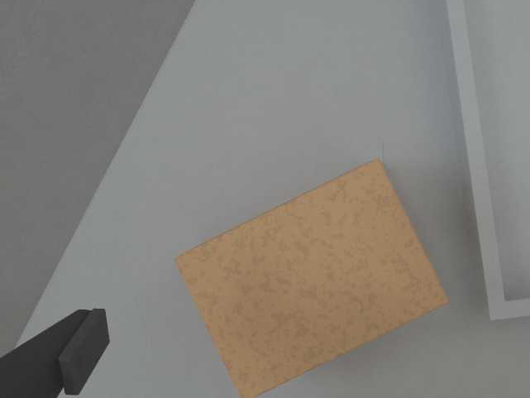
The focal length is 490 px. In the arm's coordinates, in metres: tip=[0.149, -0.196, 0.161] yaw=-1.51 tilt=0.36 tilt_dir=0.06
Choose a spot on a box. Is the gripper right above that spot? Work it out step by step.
Box: at (311, 280)
Spot straight below the gripper: (333, 259)
Error right in the image ≈ -0.007 m
Error up in the image ≈ -0.008 m
Image right, in the arm's axes = (cos(yaw), sin(yaw)) = (cos(-1.51), sin(-1.51)) = (0.061, -0.998)
Image up, in the arm's axes = (-sin(yaw), cos(yaw)) = (0.998, 0.061)
Move = error right * image right + error up * image up = -0.007 * (0.061, -0.998) + (-0.008) * (0.998, 0.061) = (-0.008, 0.006) m
New position = tip + move = (0.149, -0.196) + (-0.008, 0.006) = (0.141, -0.190) m
Distance to move = sqrt((-0.008)^2 + 0.006^2) = 0.010 m
Lined up (within 0.02 m)? 0.010 < 0.02, so yes
